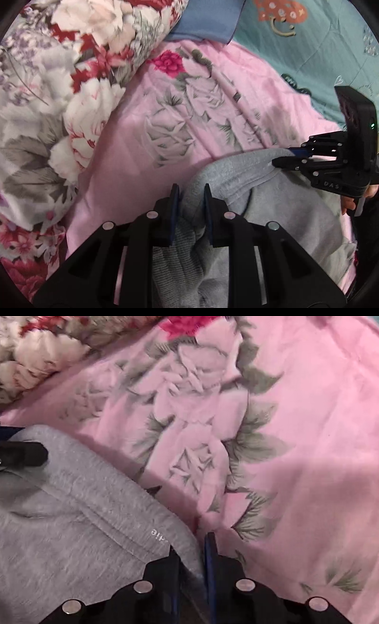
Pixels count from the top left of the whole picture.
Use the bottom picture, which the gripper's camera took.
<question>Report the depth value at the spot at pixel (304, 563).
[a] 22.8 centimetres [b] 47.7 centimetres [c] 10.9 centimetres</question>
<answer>c</answer>
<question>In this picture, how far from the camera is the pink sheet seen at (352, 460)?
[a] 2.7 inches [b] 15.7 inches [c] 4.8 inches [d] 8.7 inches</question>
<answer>c</answer>
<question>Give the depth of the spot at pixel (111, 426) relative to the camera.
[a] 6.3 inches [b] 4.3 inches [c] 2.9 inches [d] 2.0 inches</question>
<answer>a</answer>
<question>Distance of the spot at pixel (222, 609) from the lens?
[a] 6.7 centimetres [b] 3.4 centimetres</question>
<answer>a</answer>
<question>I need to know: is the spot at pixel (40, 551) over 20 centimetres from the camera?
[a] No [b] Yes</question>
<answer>a</answer>
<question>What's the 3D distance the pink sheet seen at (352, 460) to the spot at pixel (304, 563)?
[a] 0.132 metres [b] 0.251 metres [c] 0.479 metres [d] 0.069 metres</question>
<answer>d</answer>
